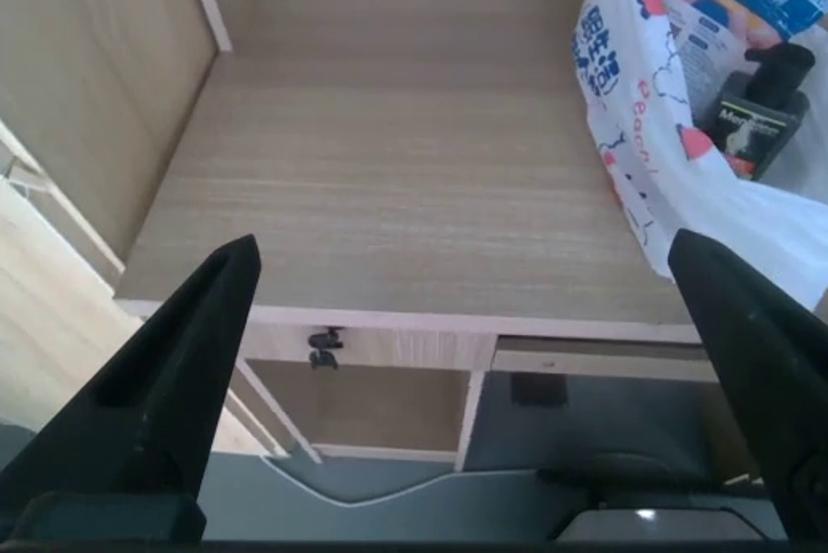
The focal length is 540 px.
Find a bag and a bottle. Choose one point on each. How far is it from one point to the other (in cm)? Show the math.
Bag: pixel (799, 218), depth ≈ 31.4 cm
Bottle: pixel (756, 114), depth ≈ 38.8 cm
Difference in the image plane ≈ 8.8 cm
Depth difference = 38.8 − 31.4 = 7.4 cm
Straight-line distance = √(difference in the image plane² + depth difference²) = √(8.8² + 7.4²) = 11.5 cm
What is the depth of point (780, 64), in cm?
36.0
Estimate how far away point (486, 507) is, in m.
0.957
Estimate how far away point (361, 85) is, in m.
0.546
